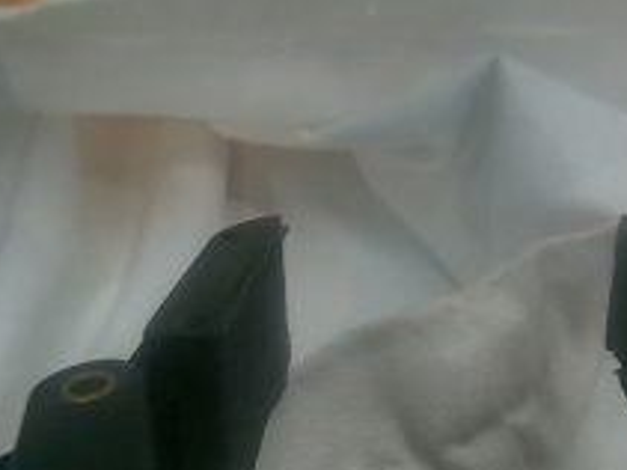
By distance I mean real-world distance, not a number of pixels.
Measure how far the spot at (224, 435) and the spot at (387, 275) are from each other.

About 14.8 cm.

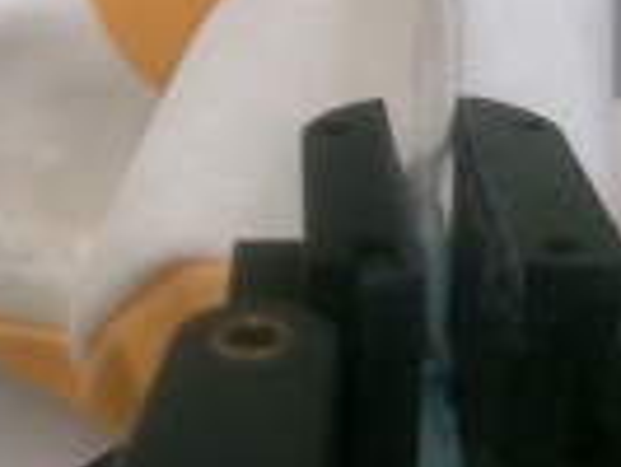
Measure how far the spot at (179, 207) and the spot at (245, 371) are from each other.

About 6.3 cm.

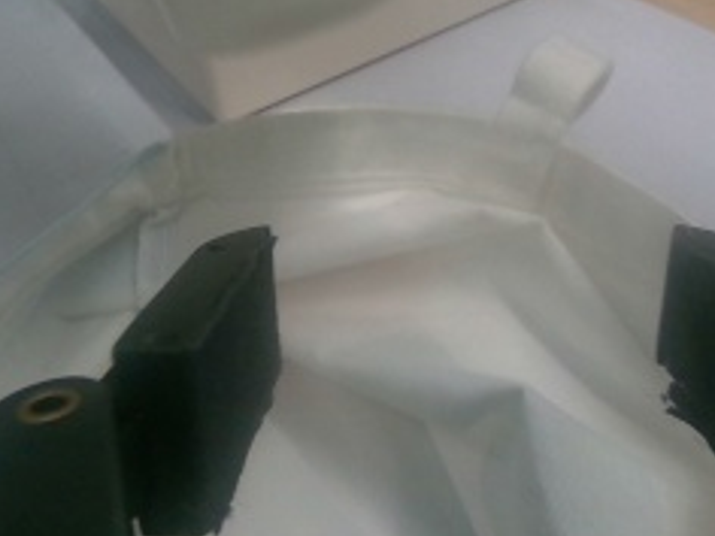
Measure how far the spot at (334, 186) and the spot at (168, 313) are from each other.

About 15.7 cm.

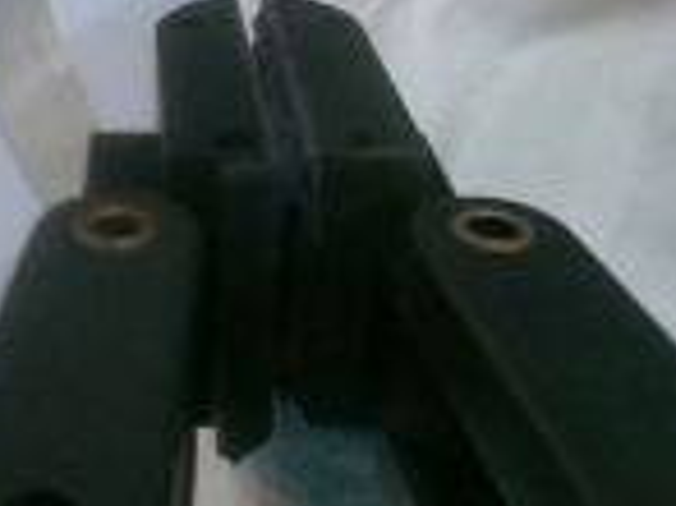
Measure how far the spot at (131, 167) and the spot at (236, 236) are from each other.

About 1.4 cm.

